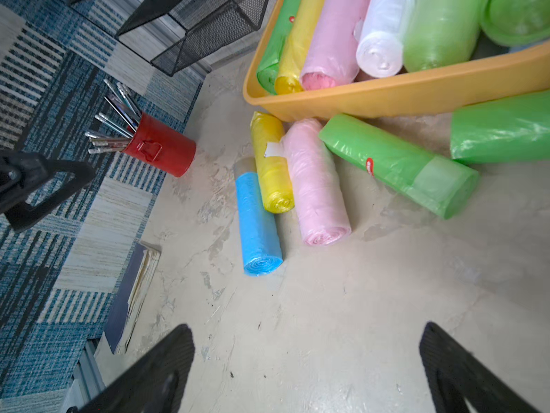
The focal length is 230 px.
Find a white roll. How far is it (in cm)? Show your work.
Pixel: (379, 51)
Opposite edges: (361, 31), (402, 40)
Span in the image = sqrt((402 - 361)^2 + (40 - 31)^2) = 42 px
True span: about 3.5 cm
Depth = focal length * true span / span in the image = 230 * 3.5 / 42 = 19.2 cm
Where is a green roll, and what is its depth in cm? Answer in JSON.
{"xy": [430, 179], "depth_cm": 18.2}
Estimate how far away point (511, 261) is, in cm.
17.1
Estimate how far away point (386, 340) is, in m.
0.201
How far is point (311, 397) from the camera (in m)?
0.222
